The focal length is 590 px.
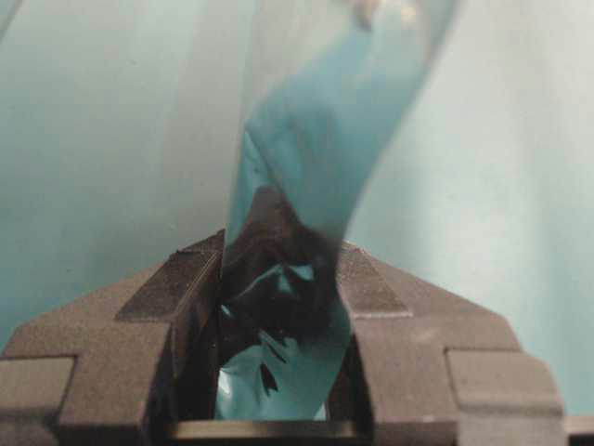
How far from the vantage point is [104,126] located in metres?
0.210

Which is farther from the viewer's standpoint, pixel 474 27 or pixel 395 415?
pixel 474 27

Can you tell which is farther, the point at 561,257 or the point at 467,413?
the point at 561,257

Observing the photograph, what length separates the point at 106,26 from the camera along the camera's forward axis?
242mm

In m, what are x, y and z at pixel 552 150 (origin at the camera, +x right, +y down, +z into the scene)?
(0.100, -0.025, 0.220)

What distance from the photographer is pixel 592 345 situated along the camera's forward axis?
17.8 centimetres

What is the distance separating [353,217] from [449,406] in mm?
131

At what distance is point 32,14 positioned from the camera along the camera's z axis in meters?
0.244

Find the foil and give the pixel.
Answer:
(306,185)

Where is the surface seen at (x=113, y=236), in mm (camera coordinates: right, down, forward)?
(-54, 6, 185)

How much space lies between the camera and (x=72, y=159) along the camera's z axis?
201mm

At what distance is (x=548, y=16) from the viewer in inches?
10.43

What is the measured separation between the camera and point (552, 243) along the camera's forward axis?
19.7 centimetres

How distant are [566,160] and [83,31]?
19.6cm

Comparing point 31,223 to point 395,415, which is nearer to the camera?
point 395,415

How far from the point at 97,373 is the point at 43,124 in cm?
15.9

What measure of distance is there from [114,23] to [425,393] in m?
0.218

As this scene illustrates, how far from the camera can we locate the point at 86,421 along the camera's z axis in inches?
2.65
